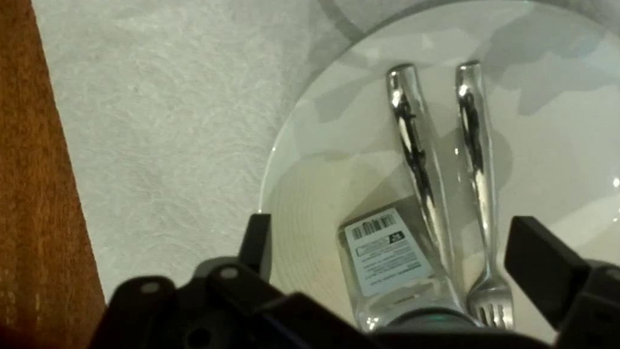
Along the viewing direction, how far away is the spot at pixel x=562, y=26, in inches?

The estimated depth of the spot at pixel x=562, y=26 from the camera is 8.0in.

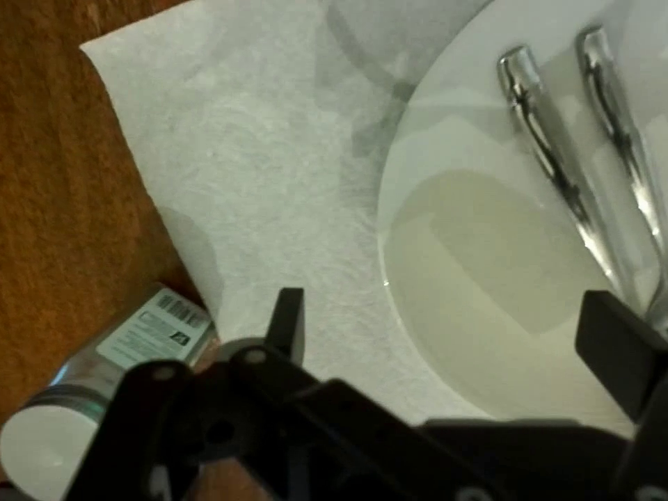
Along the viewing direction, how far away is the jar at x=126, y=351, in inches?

The estimated depth of the jar at x=126, y=351 from the camera is 8.3in.

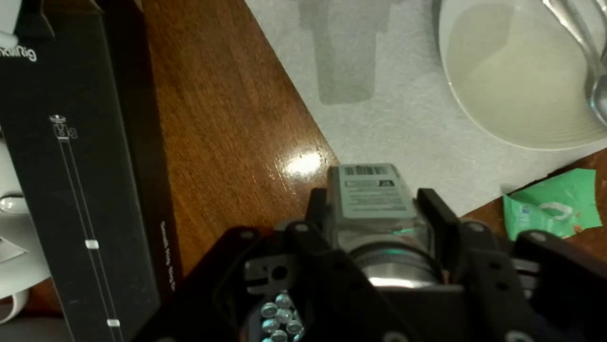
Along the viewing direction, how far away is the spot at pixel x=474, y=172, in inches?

The estimated depth of the spot at pixel x=474, y=172 from the camera is 12.9in.

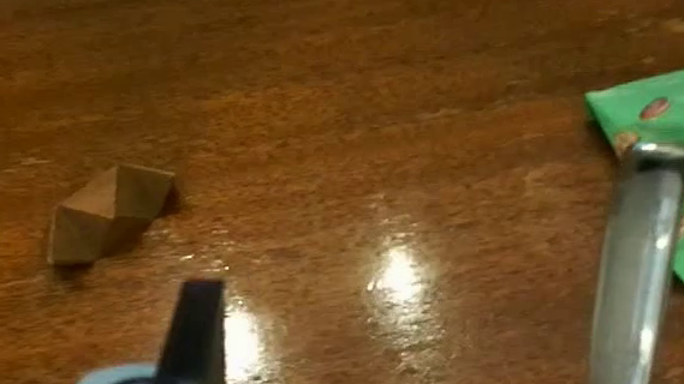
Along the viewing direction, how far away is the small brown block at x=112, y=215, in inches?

The estimated depth of the small brown block at x=112, y=215 from the camera is 14.2in.

